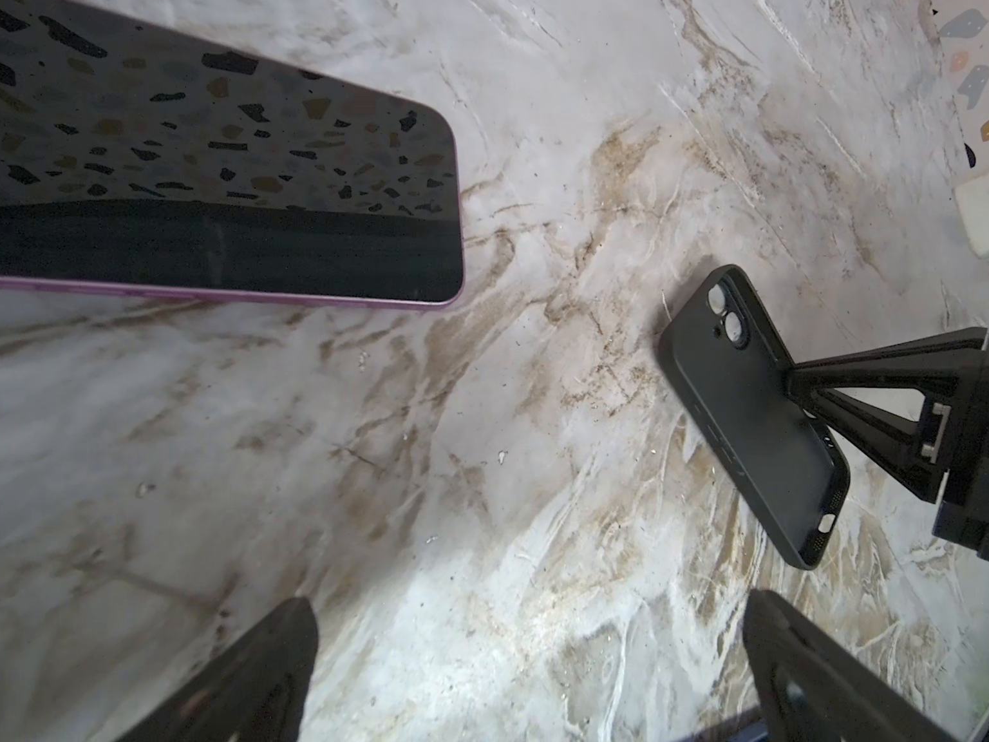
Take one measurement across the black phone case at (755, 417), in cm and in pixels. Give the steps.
Real size: about 15.5 cm
Edges: (691, 299), (826, 545)
Size in the image = sqrt((826 - 691)^2 + (545 - 299)^2) = 281 px
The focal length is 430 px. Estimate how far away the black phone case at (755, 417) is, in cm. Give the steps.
Depth = focal length * real size / size in the image = 430 * 15.5 / 281 = 23.7 cm
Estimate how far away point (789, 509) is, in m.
0.236
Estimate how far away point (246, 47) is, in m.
0.140
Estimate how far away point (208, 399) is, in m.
0.124
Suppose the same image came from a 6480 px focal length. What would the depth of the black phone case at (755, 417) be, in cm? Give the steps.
Depth = focal length * real size / size in the image = 6480 * 15.5 / 281 = 357.4 cm
